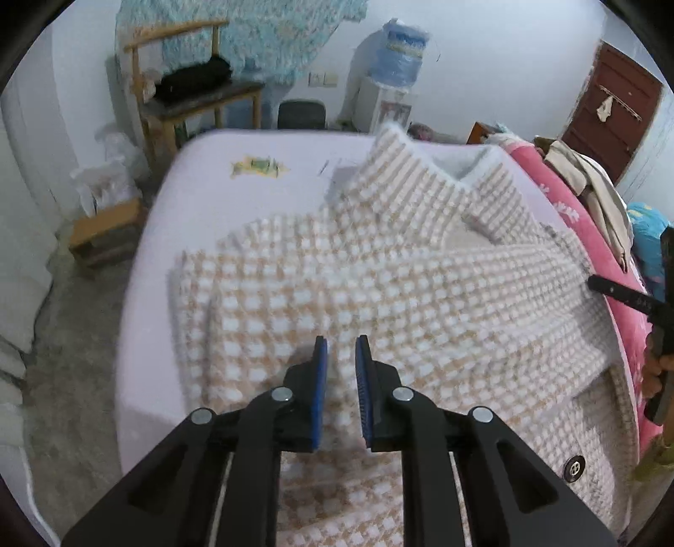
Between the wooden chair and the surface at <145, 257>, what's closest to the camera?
surface at <145, 257>
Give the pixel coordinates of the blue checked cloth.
Not in the image.
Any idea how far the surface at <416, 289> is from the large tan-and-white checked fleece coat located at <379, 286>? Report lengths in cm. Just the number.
2.5
